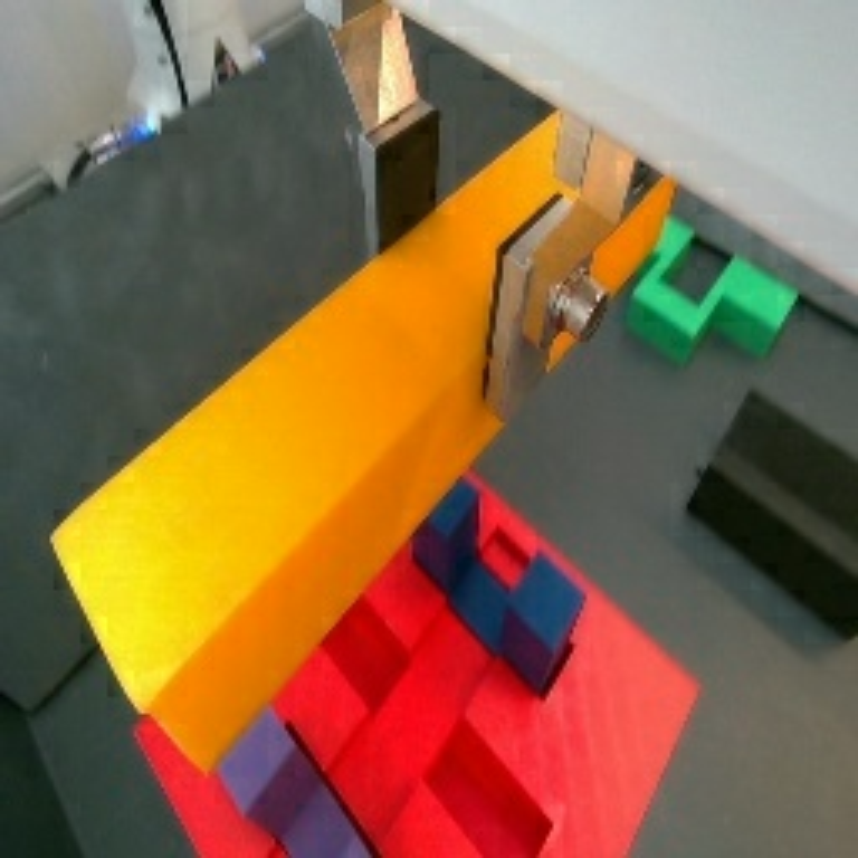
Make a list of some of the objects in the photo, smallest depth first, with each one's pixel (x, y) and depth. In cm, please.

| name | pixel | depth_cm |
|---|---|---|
| purple block | [269, 779] | 23.4 |
| red board | [427, 739] | 29.8 |
| black block | [782, 494] | 40.1 |
| green U-shaped block | [749, 306] | 46.0 |

